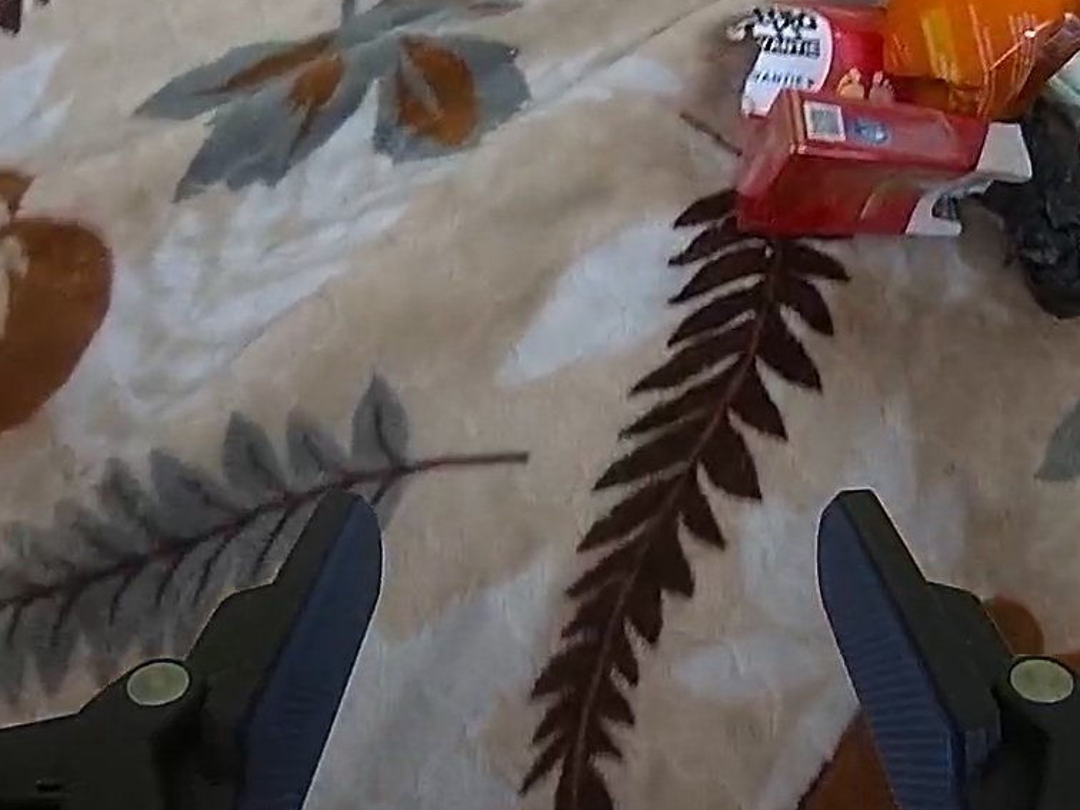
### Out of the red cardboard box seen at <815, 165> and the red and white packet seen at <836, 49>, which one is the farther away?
red and white packet

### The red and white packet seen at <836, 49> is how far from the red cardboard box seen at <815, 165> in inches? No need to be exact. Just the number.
3

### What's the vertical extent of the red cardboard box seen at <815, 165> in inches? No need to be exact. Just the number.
2

